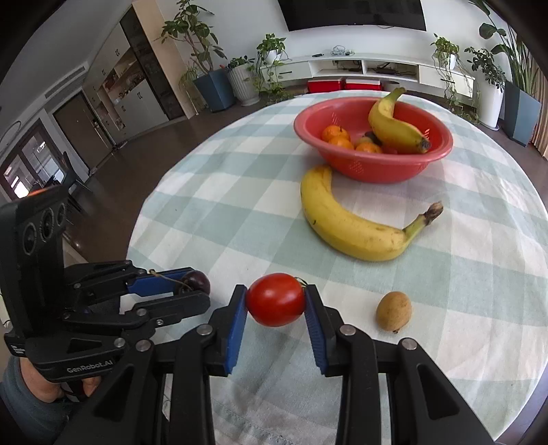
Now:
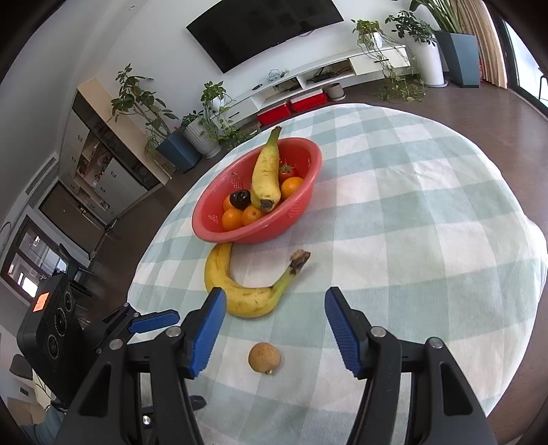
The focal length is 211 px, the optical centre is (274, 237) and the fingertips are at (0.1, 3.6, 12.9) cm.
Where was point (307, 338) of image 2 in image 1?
[432, 296]
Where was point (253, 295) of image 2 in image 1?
[388, 233]
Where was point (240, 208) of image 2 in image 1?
[352, 141]
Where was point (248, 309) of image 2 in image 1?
[381, 248]
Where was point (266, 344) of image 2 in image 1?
[405, 295]
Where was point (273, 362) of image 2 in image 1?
[410, 317]
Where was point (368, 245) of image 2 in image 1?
[478, 224]
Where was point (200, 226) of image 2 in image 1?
[308, 133]
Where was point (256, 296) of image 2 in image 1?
[391, 234]
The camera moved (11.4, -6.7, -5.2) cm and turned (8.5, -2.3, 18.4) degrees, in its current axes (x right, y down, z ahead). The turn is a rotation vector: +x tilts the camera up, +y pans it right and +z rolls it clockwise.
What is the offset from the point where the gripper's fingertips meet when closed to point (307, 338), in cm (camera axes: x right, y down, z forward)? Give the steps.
Same point in image 1: (432, 296)
Lens distortion: too large to triangulate
Estimated depth ≈ 16.9 cm
Right of the camera ≈ 2.9 cm
Down from the camera ≈ 8.9 cm
From the fingertips = (right, down, depth) − fingertips = (2.9, 8.9, 16.9) − (0.1, 3.6, 12.9) = (2.8, 5.3, 4.0) cm
Would the fingertips close on that exact spot? no
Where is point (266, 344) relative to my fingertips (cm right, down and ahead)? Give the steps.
Same point in image 1: (405, 295)
Lens distortion: too large to triangulate
Estimated depth ≈ 16.7 cm
Right of the camera ≈ -0.7 cm
Down from the camera ≈ 9.4 cm
From the fingertips = (right, down, depth) − fingertips = (-0.7, 9.4, 16.7) − (0.1, 3.6, 12.9) = (-0.8, 5.8, 3.8) cm
Would the fingertips close on that exact spot? no
